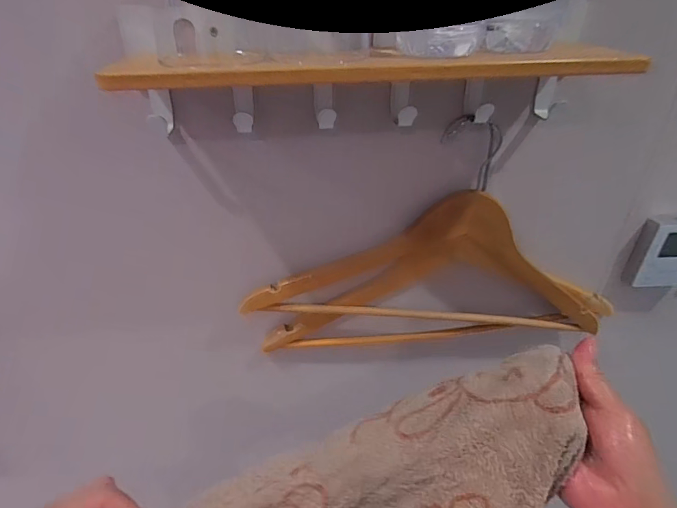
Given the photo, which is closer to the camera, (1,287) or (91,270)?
(1,287)

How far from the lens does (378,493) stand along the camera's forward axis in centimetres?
29.7

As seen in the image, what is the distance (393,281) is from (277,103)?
22.5 centimetres

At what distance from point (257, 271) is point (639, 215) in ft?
1.877

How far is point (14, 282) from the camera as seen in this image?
48.8 cm

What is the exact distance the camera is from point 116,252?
0.613 metres

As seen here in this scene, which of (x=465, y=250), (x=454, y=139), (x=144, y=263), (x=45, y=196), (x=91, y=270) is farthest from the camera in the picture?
(x=144, y=263)

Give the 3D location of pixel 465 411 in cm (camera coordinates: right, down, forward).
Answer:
(9.3, 11.6, 30.7)

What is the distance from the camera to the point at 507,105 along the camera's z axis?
0.394 m

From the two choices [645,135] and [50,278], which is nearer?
[645,135]

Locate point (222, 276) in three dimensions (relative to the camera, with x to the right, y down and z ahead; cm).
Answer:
(-21.1, 4.0, 74.3)

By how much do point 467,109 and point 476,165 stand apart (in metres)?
0.054

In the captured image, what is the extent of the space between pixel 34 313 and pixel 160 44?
1.347 ft

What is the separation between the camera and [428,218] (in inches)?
16.21

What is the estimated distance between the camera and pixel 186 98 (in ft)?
1.134

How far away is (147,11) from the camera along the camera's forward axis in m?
0.302

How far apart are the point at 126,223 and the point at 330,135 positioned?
400mm

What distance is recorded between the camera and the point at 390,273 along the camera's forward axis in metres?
0.457

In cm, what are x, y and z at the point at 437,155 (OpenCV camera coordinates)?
(9.5, -9.5, 40.0)

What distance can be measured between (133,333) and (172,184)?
24.8 centimetres

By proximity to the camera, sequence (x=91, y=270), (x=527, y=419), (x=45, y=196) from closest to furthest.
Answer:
(x=527, y=419)
(x=45, y=196)
(x=91, y=270)

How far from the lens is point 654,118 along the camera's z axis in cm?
41.9

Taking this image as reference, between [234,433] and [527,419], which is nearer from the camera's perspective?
[527,419]
